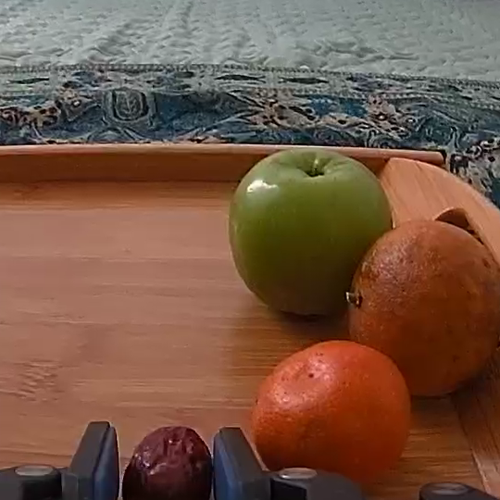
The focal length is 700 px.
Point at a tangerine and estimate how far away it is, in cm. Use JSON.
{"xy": [331, 412], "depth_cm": 15.5}
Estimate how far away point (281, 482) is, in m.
0.099
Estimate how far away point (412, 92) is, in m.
0.503
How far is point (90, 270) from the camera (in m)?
0.271
